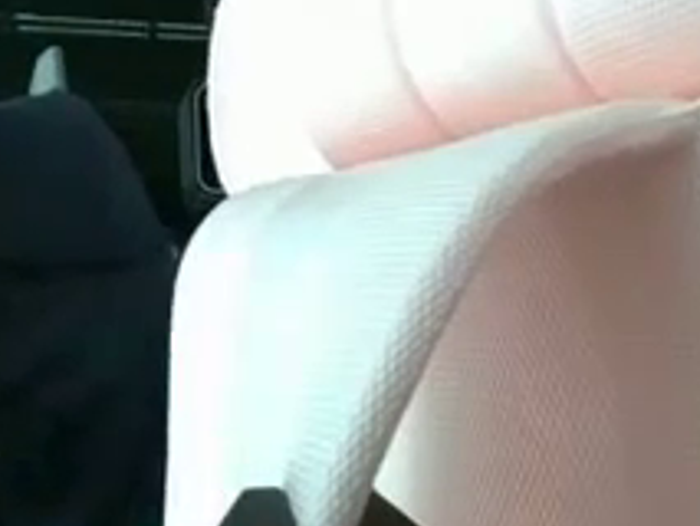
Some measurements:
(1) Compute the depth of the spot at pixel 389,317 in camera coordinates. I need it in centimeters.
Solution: approximately 9.7 cm
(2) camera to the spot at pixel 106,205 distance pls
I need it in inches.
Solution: approximately 28.9 in
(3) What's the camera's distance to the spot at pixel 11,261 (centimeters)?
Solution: approximately 70.4 cm
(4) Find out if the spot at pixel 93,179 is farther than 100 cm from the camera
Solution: no
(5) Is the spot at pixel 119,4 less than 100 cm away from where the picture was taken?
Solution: no
